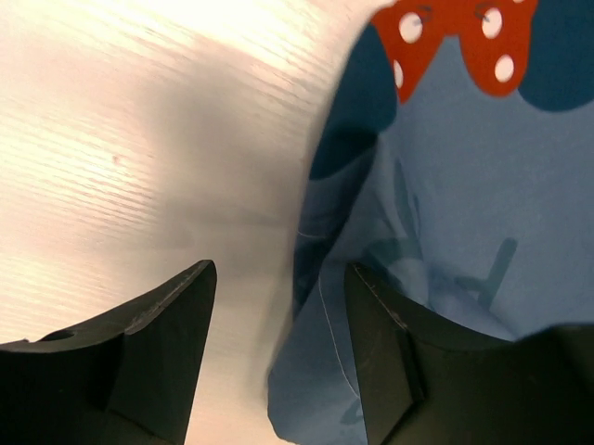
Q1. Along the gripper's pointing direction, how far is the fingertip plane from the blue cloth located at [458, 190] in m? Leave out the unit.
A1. 0.04

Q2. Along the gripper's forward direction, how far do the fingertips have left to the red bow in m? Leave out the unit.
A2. 0.07

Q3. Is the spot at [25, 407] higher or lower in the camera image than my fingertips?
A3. lower

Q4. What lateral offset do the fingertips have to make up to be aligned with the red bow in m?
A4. right: 0.09

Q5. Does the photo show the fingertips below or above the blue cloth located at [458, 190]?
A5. below

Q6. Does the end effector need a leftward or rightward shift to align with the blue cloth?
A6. right

